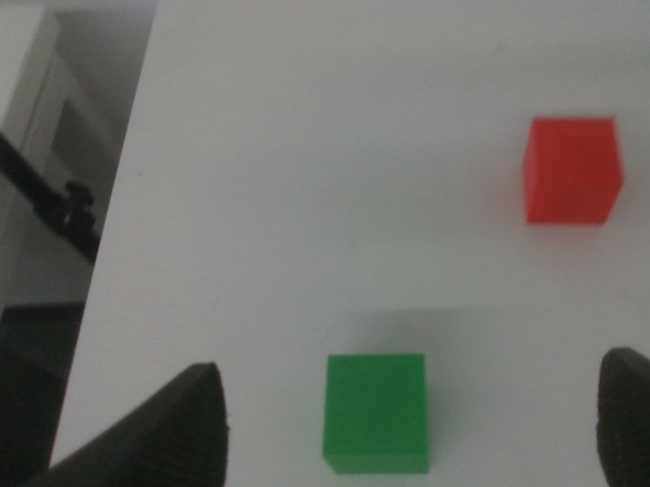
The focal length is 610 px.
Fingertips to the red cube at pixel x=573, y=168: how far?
I'd put it at 27.1 centimetres.
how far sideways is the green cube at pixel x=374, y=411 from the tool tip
About 1.6 centimetres to the left, I think.
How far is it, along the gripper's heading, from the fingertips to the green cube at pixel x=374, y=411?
Around 14.5 centimetres to go.
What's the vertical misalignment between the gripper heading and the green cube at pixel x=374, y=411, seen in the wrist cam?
Jog 11.4 centimetres down.
